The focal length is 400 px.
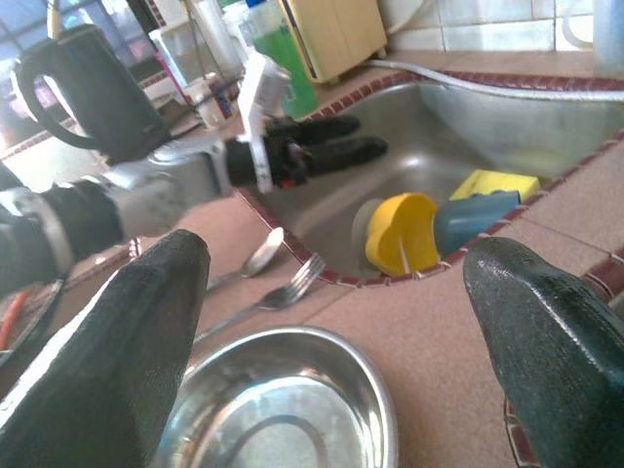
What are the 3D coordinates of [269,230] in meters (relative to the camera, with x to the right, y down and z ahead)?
(-0.043, 0.002, 0.396)

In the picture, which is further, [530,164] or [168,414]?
[530,164]

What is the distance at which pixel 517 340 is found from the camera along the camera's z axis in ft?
0.25

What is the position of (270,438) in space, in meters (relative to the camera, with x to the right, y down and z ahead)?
(-0.023, 0.116, 0.216)

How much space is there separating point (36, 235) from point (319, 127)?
0.23 metres

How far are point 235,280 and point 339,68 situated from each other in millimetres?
470

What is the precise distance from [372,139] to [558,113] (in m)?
0.22

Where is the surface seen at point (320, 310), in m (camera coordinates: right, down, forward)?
(0.006, 0.058, 0.278)

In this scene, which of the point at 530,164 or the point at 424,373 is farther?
the point at 530,164

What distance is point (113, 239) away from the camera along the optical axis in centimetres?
28.2

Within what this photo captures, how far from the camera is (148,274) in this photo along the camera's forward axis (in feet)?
0.23

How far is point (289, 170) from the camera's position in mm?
337

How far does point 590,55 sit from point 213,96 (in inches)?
23.15

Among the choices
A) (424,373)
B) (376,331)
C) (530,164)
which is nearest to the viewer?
(424,373)

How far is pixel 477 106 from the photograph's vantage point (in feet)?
1.65

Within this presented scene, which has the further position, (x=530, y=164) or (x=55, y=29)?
(x=55, y=29)

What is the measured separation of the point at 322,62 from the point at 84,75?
44.0cm

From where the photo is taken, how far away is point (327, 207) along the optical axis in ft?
2.15

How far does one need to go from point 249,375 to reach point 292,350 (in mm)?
35

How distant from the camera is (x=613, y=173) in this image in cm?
27.4

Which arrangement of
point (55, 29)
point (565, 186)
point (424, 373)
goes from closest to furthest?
point (424, 373)
point (565, 186)
point (55, 29)

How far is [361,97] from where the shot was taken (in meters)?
0.63

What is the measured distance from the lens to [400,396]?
205mm
